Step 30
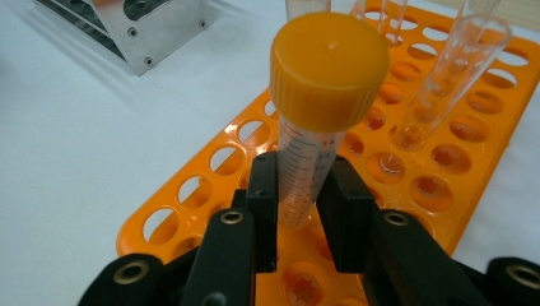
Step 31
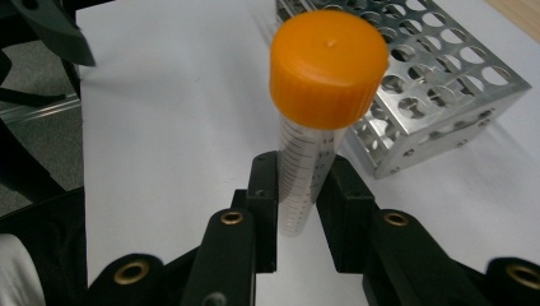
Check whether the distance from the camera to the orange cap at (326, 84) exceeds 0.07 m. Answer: No.
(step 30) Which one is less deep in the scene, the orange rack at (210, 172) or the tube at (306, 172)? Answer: The tube.
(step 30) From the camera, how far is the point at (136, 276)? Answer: About 0.056 m.
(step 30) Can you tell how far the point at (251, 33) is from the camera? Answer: About 0.282 m.
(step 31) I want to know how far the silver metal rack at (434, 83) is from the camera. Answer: About 0.197 m.
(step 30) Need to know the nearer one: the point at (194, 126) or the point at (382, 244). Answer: The point at (382, 244).
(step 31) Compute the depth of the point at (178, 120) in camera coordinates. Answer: About 0.288 m.
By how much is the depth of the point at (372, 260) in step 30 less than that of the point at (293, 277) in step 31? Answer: 0.141 m.
